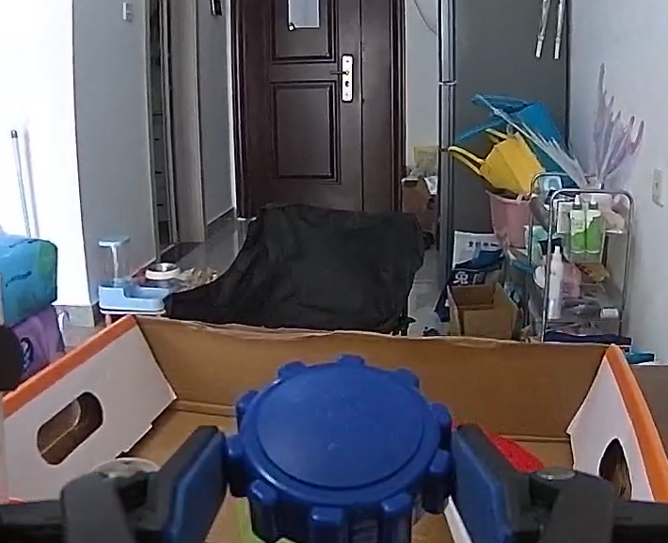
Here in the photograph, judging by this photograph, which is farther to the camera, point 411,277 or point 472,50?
point 472,50

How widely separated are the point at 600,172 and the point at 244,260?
1283 millimetres

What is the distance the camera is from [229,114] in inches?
181.42

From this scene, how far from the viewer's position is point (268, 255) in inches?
70.51

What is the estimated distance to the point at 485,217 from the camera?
2914 mm

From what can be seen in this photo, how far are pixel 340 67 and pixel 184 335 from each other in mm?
4271

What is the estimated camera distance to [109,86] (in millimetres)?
2925

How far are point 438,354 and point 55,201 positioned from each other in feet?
8.423

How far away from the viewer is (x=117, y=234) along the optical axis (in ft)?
10.120

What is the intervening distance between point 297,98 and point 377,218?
10.154 feet

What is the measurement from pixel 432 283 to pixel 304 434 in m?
2.941

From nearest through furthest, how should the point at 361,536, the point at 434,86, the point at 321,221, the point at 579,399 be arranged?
1. the point at 361,536
2. the point at 579,399
3. the point at 321,221
4. the point at 434,86

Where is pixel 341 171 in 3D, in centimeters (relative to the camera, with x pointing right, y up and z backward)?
(5.3, 66.9, -468.4)

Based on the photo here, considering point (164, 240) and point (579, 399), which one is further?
point (164, 240)

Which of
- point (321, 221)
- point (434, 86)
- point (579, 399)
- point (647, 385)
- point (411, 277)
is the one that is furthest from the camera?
point (434, 86)

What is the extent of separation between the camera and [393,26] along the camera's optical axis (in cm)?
439.0

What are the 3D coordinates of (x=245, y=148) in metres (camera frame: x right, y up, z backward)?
(-0.608, 0.842, -4.722)

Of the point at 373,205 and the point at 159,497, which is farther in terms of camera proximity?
the point at 373,205

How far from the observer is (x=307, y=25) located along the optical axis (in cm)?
445.7

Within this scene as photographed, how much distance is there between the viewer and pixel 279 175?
4748mm

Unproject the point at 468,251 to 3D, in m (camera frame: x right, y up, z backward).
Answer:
(0.553, 0.082, -2.864)

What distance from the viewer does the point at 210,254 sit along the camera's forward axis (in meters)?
3.779

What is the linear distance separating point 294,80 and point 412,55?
806 mm
